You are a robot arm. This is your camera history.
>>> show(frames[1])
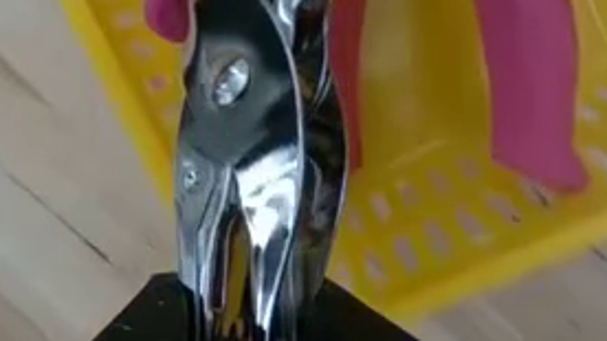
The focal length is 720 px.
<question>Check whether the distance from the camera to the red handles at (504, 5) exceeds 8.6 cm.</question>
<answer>yes</answer>
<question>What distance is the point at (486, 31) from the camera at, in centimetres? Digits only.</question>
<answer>14.4</answer>
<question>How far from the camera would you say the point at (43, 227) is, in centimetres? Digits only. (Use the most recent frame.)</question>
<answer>19.5</answer>
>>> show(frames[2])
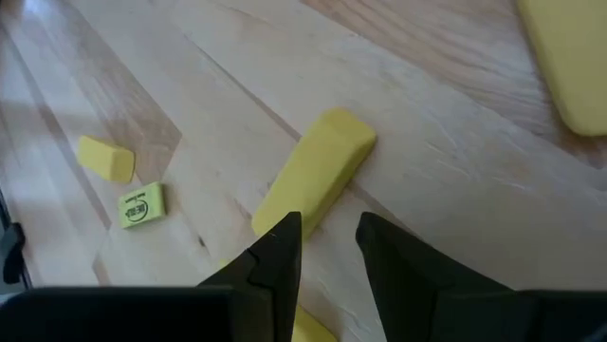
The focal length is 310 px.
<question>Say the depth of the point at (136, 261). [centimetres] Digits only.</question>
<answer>19.1</answer>
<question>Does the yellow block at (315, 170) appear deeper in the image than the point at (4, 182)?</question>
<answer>no</answer>
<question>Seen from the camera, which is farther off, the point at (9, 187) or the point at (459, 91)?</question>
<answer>point at (9, 187)</answer>
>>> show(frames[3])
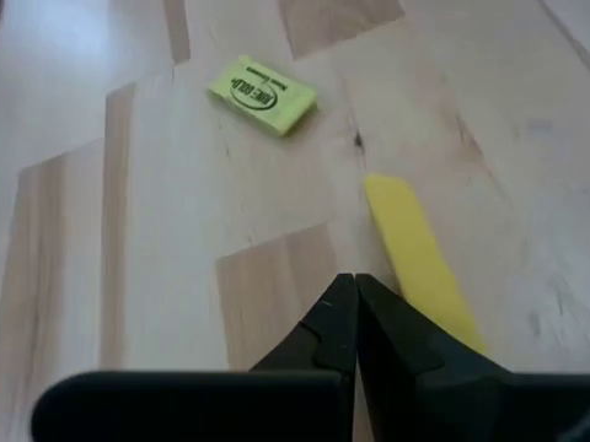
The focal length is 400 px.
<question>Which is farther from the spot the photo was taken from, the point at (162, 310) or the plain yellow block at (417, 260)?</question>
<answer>point at (162, 310)</answer>
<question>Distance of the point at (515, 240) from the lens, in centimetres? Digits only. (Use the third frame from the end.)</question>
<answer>14.7</answer>
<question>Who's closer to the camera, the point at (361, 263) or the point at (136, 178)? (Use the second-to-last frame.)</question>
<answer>point at (361, 263)</answer>
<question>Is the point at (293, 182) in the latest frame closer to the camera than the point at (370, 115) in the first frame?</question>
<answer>yes</answer>
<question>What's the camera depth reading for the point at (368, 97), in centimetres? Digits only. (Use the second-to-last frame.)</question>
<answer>11.1</answer>
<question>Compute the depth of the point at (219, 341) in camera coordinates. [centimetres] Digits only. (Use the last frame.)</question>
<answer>12.0</answer>
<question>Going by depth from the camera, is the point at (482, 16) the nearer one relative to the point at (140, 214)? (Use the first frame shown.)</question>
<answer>yes</answer>
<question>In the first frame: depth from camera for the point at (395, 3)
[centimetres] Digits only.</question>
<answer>18.4</answer>
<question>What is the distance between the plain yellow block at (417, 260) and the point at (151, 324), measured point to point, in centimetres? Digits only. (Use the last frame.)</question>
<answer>8.6</answer>
